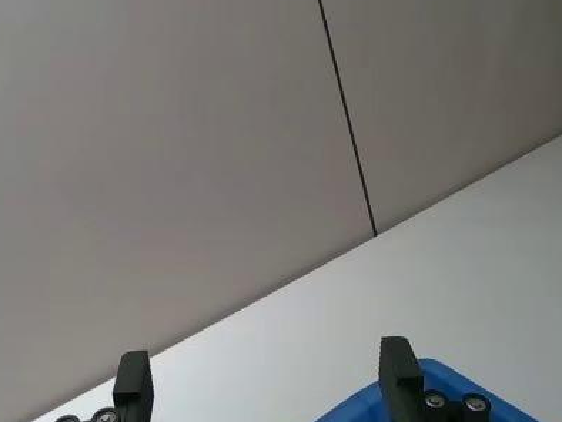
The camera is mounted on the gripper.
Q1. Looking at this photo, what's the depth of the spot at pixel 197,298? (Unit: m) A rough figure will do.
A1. 0.58

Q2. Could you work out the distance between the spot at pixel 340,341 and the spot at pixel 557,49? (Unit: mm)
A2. 519

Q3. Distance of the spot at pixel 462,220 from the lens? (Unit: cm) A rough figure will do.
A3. 65

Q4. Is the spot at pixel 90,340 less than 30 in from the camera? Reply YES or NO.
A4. YES

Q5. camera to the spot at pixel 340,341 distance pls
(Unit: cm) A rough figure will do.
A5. 51

